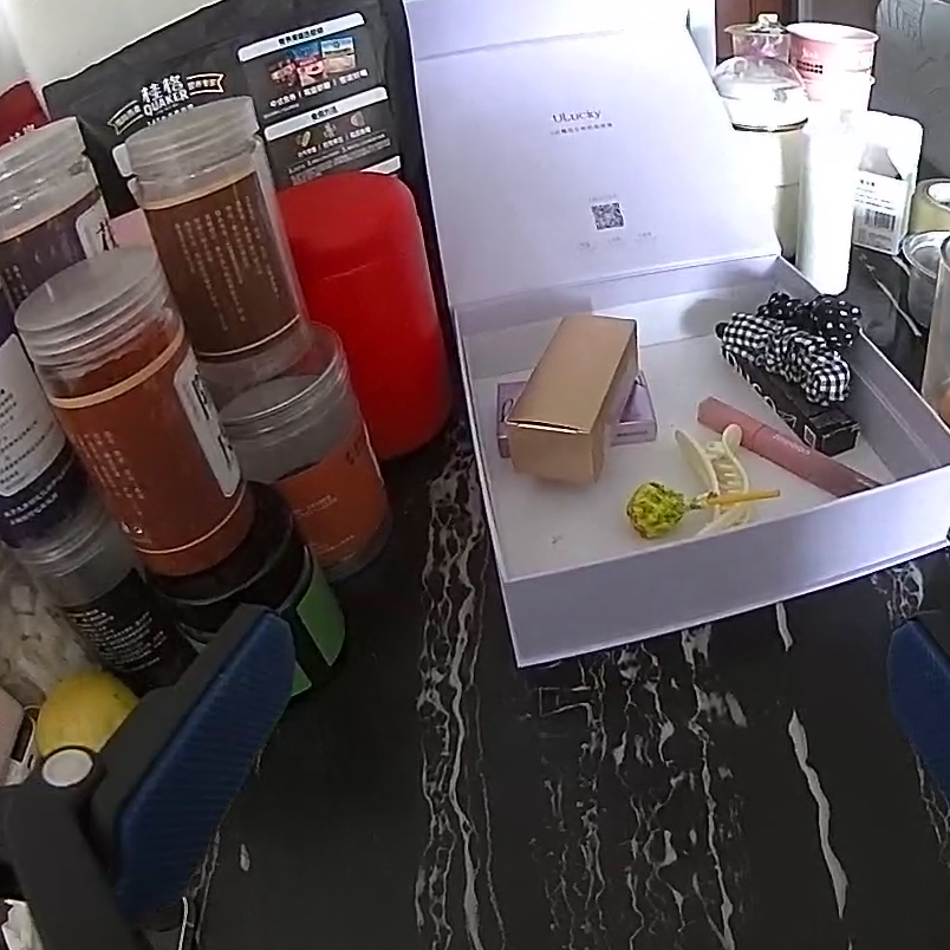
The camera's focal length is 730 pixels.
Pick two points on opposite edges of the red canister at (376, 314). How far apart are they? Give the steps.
Actual span ≈ 16.5 cm
Opposite edges: (337, 172), (414, 451)
Span in pixels = √((414 − 337)² + (451 − 172)²) = 289 px
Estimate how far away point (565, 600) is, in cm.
28.4
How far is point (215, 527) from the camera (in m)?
0.25
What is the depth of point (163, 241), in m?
0.26
